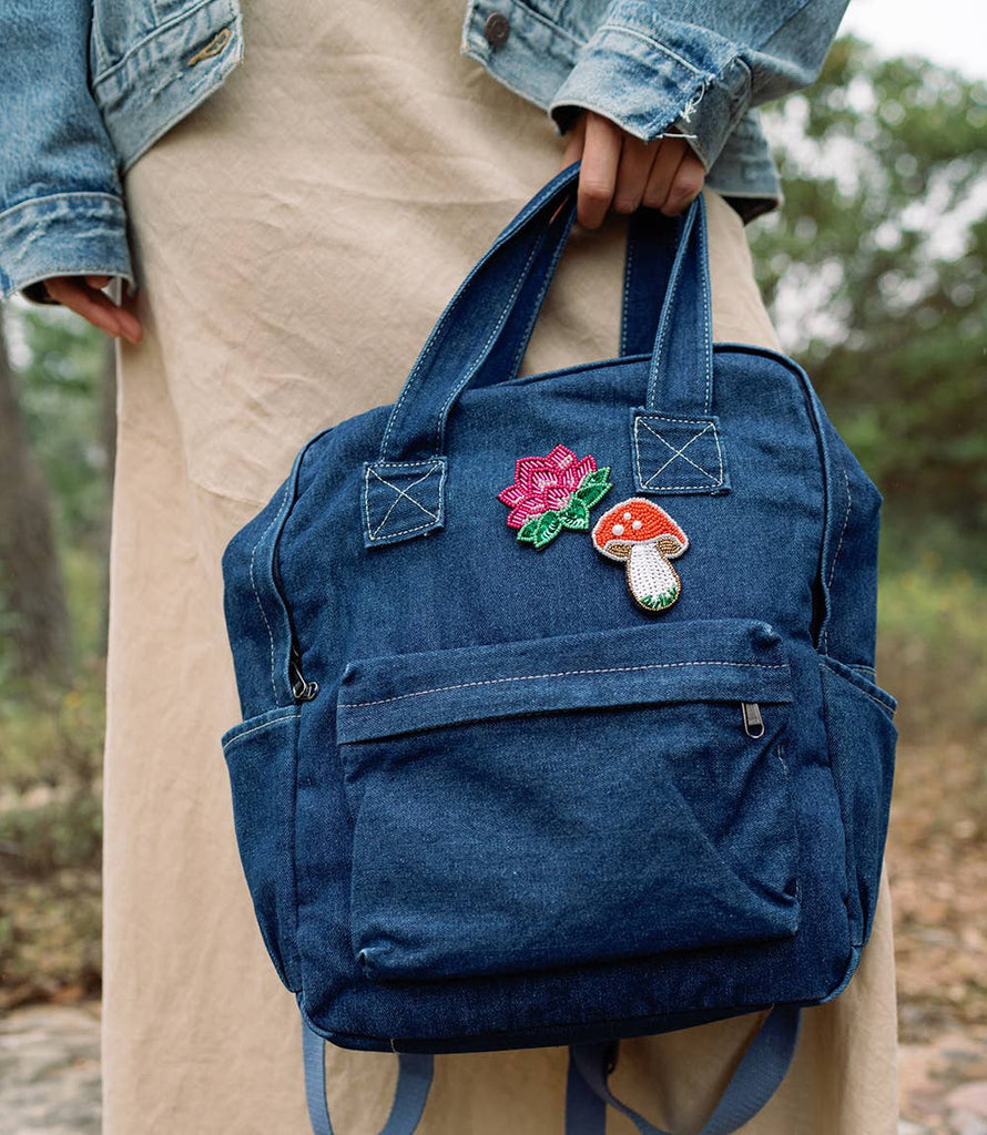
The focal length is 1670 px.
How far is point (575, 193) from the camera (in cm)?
99.4
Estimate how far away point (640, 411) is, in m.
0.917
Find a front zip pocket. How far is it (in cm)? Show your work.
Location: (568, 800)
Edge pixels: (354, 835), (786, 766)
Size in pixels = √((786 − 354)² + (835 − 766)²) = 437 px
True size ≈ 22.4 cm
Depth = focal length × true size ÷ size in pixels = 1670 × 22.4 ÷ 437 = 85.6 cm
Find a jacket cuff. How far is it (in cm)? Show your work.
Location: (658, 80)
Edge pixels: (576, 63), (749, 98)
Size in pixels = √((749 − 576)² + (98 − 63)²) = 177 px
True size ≈ 10.0 cm
Depth = focal length × true size ÷ size in pixels = 1670 × 10.0 ÷ 177 = 94.4 cm
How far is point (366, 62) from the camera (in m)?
1.015
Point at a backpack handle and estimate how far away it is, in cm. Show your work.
Location: (505, 339)
Edge pixels: (365, 462), (705, 272)
Size in pixels = √((705 − 365)² + (462 − 272)²) = 389 px
True size ≈ 22.5 cm
Depth = focal length × true size ÷ size in pixels = 1670 × 22.5 ÷ 389 = 96.6 cm
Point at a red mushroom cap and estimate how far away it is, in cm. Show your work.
Location: (638, 529)
Edge pixels: (593, 528), (684, 532)
Size in pixels = √((684 − 593)² + (532 − 528)²) = 91 px
True size ≈ 4.8 cm
Depth = focal length × true size ÷ size in pixels = 1670 × 4.8 ÷ 91 = 88.1 cm
